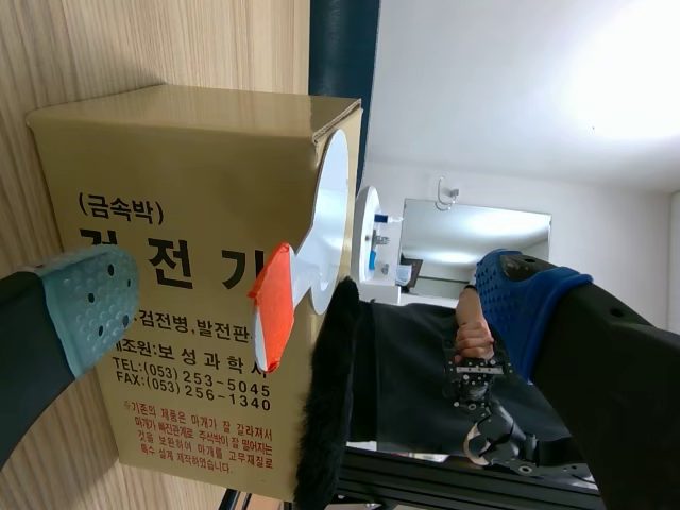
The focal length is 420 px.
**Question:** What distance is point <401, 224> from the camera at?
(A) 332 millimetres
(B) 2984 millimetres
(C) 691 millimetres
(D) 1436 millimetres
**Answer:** (B)

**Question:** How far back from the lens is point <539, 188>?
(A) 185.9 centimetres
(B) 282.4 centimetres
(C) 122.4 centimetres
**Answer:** (B)

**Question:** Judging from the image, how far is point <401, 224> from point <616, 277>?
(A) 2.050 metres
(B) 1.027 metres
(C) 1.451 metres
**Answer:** (C)

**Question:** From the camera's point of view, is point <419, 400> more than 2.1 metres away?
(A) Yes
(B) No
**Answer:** (B)

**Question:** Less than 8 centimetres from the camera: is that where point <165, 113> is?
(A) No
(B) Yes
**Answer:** (A)

